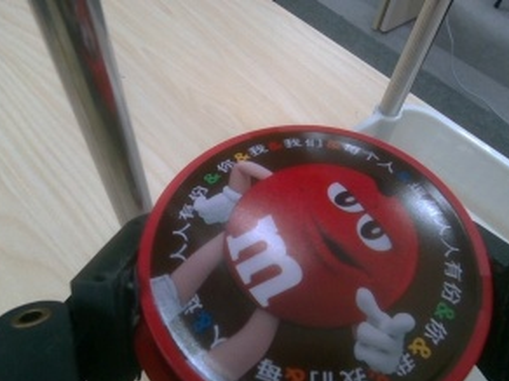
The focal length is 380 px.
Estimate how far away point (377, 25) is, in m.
1.340
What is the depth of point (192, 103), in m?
0.317
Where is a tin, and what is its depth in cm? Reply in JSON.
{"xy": [312, 272], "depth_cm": 7.2}
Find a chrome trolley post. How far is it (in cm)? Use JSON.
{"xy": [93, 105], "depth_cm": 8.5}
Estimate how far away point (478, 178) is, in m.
0.220
